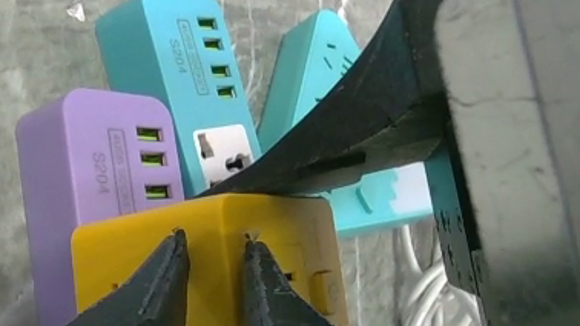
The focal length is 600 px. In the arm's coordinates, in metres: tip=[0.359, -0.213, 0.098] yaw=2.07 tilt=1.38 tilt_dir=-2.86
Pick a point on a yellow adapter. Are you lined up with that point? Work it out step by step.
Yellow adapter: at (295, 226)
Where the gripper would land if lowered vertically: (70, 288)
Error right in the image ≈ 0.027 m
Error up in the image ≈ 0.012 m
Image right, in the arm's axes = (cos(yaw), sin(yaw)) = (cos(2.07), sin(2.07)) = (-0.479, 0.878)
Image up, in the arm's axes = (-sin(yaw), cos(yaw)) = (-0.878, -0.479)
Move = error right * image right + error up * image up = 0.027 * (-0.479, 0.878) + 0.012 * (-0.878, -0.479) = (-0.023, 0.018) m
Goal = tip + move = (0.359, -0.213) + (-0.023, 0.018) = (0.336, -0.195) m
Distance to move = sqrt((-0.023)^2 + 0.018^2) = 0.029 m
Lined up (within 0.02 m)? 0.029 >= 0.02, so no
